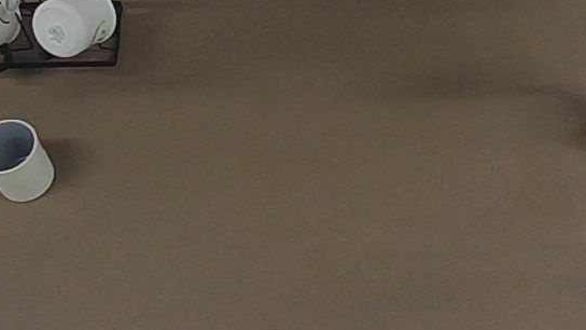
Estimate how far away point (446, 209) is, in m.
0.946
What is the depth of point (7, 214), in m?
0.927
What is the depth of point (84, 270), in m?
0.886
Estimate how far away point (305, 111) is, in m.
1.042
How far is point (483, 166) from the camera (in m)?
0.991
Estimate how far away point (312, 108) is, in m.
1.045
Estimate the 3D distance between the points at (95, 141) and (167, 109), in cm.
11.8
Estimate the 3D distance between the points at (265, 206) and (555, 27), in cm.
59.3
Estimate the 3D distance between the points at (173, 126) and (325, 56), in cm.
27.5
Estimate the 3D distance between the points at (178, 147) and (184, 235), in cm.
14.1
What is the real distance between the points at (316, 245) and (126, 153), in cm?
31.6
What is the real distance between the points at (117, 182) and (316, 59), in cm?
37.1
